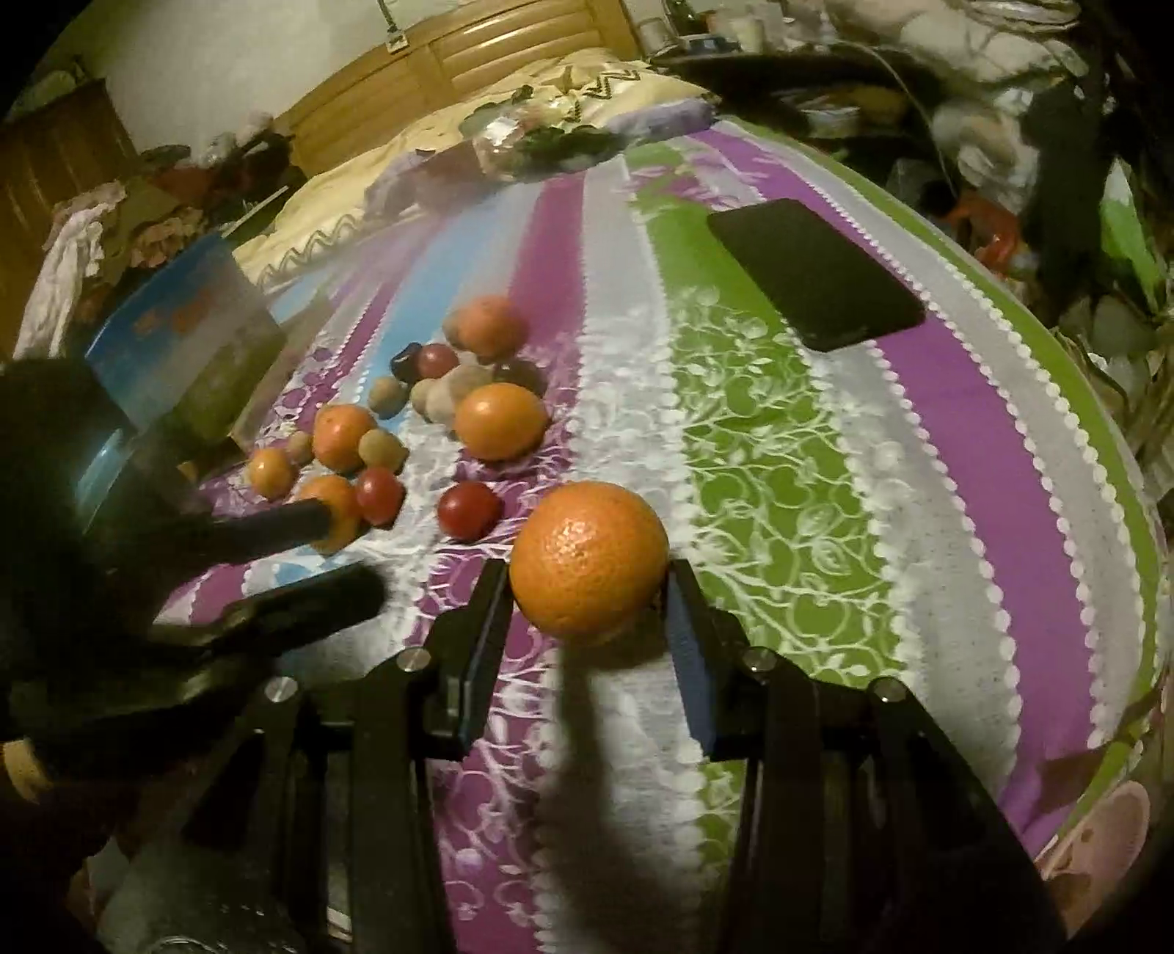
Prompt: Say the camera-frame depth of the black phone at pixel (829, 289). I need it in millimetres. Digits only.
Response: 199

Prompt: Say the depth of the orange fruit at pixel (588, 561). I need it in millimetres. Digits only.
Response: 102

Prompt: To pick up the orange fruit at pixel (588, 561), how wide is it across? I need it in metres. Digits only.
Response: 0.037

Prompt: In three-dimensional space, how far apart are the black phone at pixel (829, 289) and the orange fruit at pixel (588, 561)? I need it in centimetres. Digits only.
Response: 19.9

